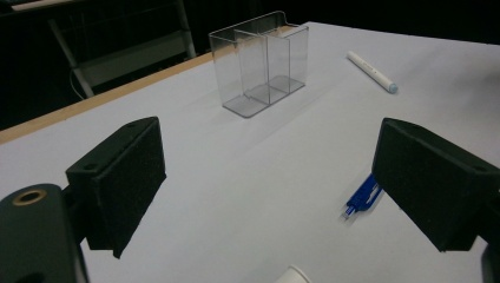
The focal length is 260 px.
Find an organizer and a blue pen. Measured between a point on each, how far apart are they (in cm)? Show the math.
Organizer: at (260, 47), depth ≈ 29.7 cm
Blue pen: at (360, 203), depth ≈ 21.0 cm
Difference across the image ≈ 17.8 cm
Depth difference = 29.7 − 21.0 = 8.7 cm
Distance = √(difference across the image² + depth difference²) = √(17.8² + 8.7²) = 19.8 cm
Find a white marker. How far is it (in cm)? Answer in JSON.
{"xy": [377, 76], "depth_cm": 37.5}
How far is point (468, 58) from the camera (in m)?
0.410
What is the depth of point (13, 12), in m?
0.936
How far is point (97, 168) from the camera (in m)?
0.066
